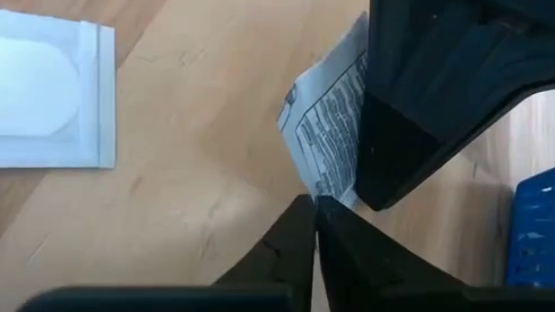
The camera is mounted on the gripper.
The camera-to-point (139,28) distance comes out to 10.4 centimeters.
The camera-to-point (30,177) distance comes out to 8.4 centimeters.
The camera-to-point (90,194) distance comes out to 8.9 centimeters.
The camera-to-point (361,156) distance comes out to 10.8 centimeters.
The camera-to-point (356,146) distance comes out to 10.7 centimeters.
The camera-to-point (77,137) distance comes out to 9.0 centimeters.
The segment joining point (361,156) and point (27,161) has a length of 8.5 centimeters.
